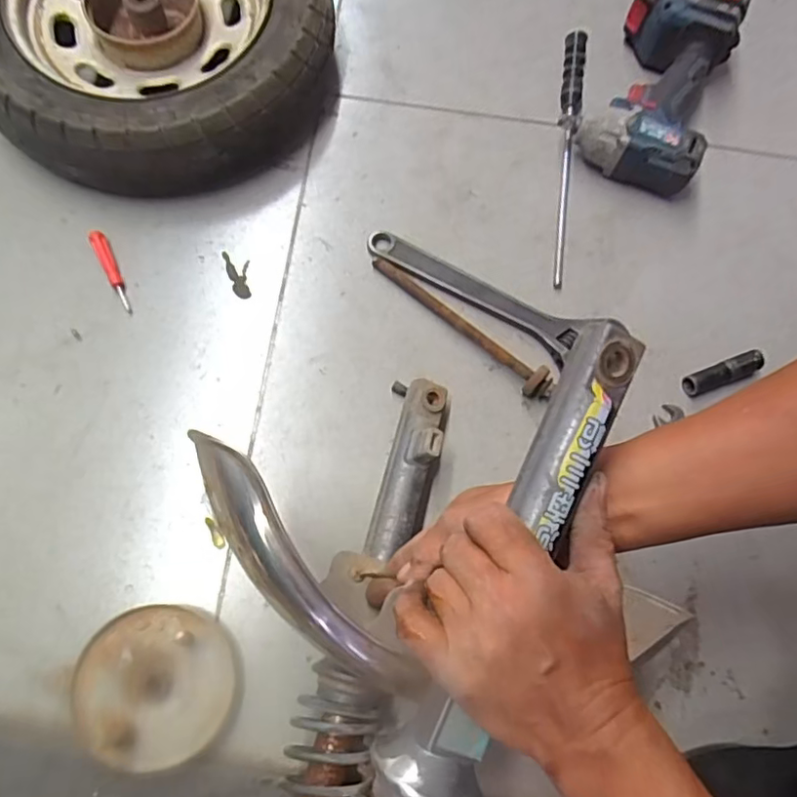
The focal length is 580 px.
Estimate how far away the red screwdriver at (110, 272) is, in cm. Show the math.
Edge pixels: (92, 231), (131, 312)
True size across the line of sight ≈ 9.3 cm
Size in pixels = √((131 - 92)² + (312 - 231)²) = 90 px
Distance from the camera = focal length · true size / size in pixels = 580 · 9.3 / 90 = 59.9 cm
